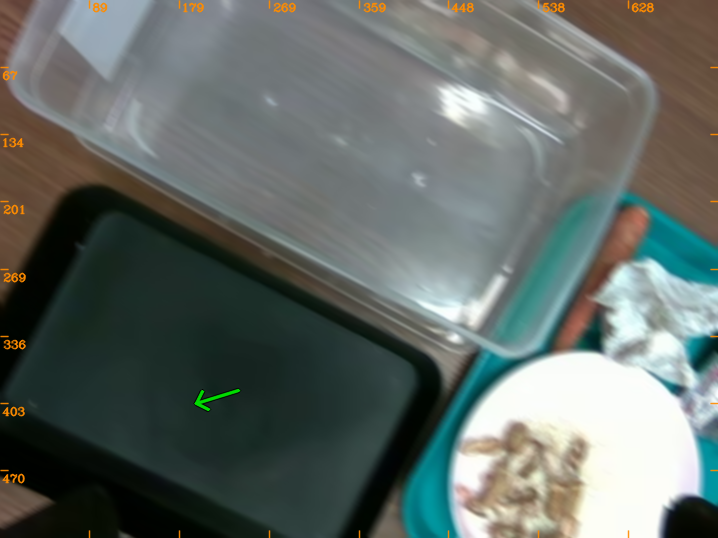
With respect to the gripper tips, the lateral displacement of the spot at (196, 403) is 13 centimetres left.
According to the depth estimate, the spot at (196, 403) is 39 centimetres from the camera.
